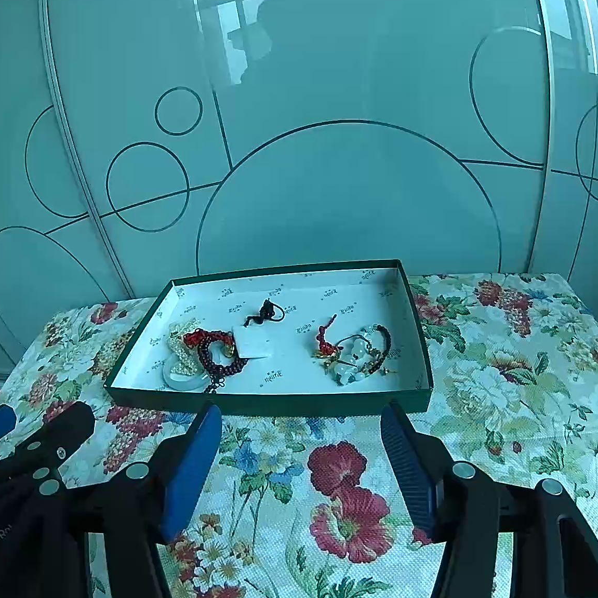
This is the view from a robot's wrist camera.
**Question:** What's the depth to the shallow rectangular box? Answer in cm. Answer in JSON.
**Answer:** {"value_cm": 41.3}

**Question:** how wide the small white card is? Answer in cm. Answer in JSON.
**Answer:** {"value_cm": 4.0}

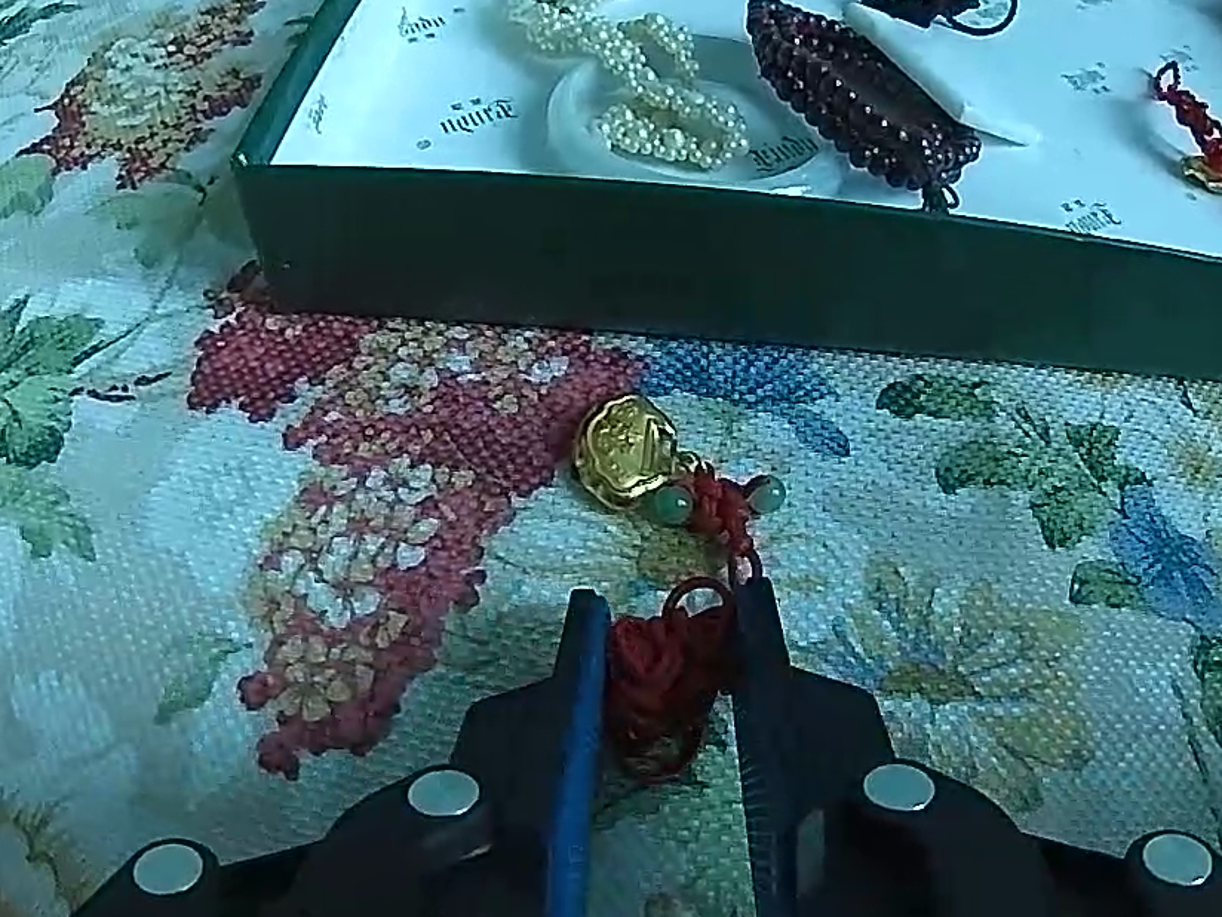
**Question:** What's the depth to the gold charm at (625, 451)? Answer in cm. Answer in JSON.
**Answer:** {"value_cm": 15.0}

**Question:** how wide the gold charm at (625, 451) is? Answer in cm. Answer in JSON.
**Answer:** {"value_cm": 1.8}

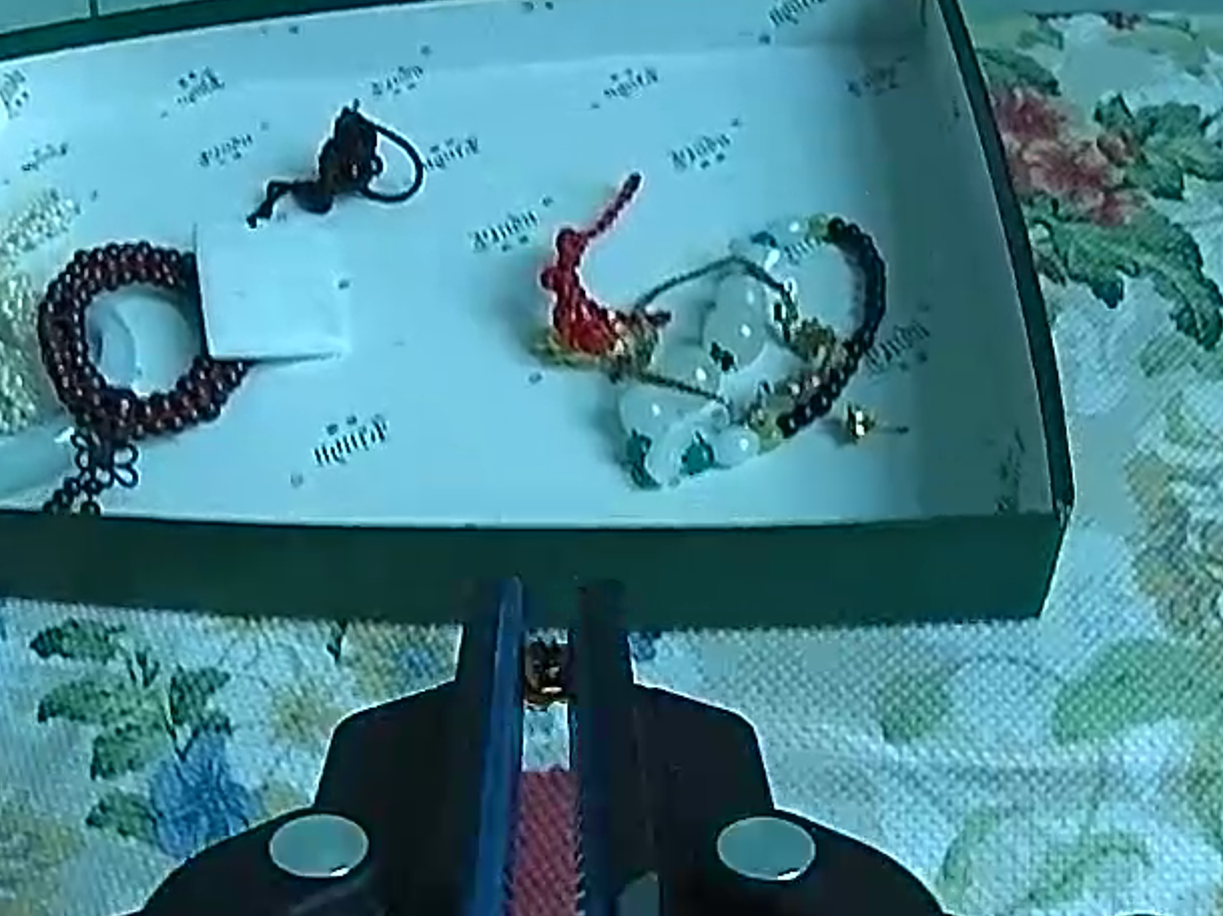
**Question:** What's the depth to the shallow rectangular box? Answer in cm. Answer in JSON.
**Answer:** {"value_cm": 27.5}

